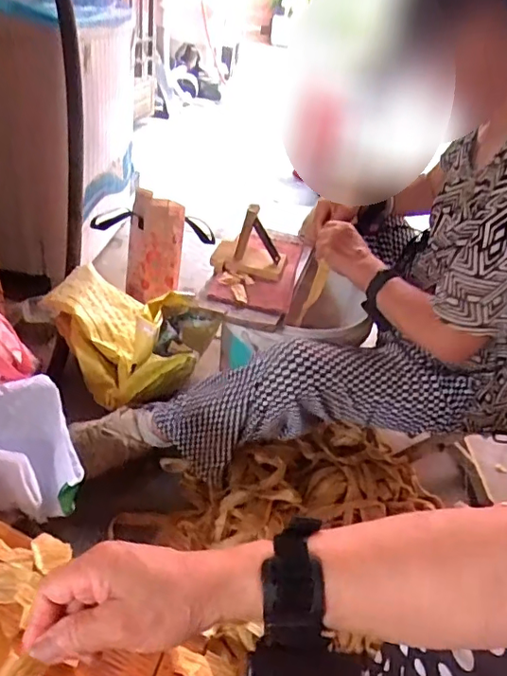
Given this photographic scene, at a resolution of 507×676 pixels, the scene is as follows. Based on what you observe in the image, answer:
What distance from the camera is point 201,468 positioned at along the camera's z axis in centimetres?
94.5

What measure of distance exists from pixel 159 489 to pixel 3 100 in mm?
893

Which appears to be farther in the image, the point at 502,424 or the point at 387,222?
the point at 387,222

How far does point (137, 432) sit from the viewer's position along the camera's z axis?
0.98 metres

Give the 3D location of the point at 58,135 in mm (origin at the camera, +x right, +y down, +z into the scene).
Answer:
(-430, -445, 1197)

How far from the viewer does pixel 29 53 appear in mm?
1071

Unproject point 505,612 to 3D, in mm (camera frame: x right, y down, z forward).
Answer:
(149, 162, 320)

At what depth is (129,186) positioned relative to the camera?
5.848ft

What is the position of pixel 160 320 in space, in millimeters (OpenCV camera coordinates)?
(-186, -35, 1085)

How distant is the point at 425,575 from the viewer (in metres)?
0.33

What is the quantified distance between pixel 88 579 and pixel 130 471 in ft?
2.43

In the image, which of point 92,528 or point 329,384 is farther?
point 92,528

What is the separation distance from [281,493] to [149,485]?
0.911 feet

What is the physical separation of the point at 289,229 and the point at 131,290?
101.7 centimetres

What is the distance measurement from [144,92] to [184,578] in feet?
8.45

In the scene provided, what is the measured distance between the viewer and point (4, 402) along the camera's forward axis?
3.029 feet

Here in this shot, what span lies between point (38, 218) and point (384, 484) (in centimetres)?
100.5

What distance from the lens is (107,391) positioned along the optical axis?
3.619ft

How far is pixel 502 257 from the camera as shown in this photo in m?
0.74

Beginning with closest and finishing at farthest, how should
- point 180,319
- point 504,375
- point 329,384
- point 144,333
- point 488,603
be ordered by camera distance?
point 488,603, point 329,384, point 504,375, point 144,333, point 180,319

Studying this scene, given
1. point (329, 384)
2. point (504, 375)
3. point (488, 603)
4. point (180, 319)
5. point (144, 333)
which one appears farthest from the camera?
point (180, 319)

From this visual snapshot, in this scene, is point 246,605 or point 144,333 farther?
point 144,333

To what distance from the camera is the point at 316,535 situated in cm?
35.0
